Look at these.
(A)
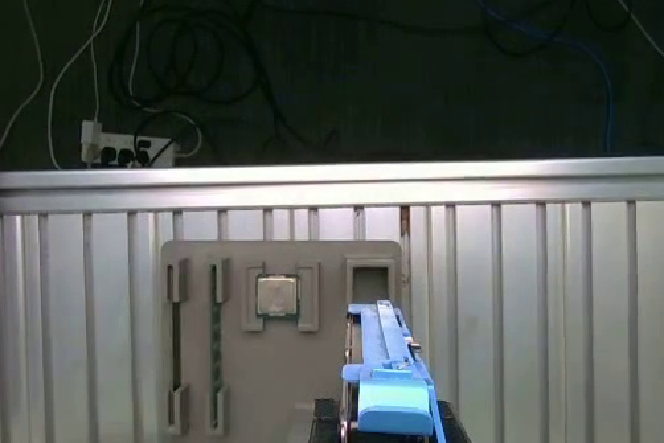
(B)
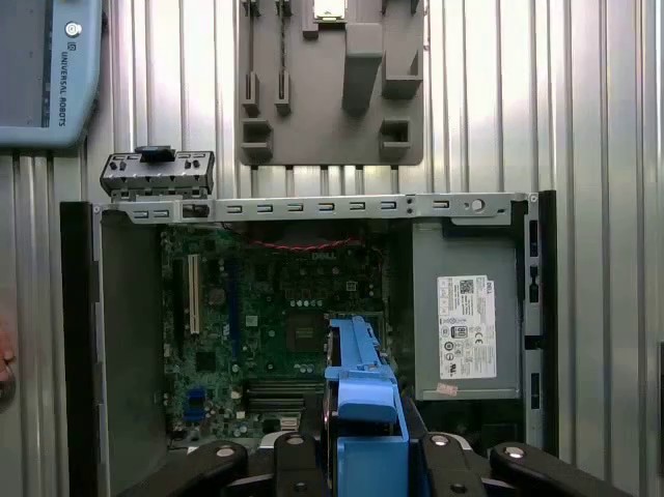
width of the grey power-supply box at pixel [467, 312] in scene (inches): 3
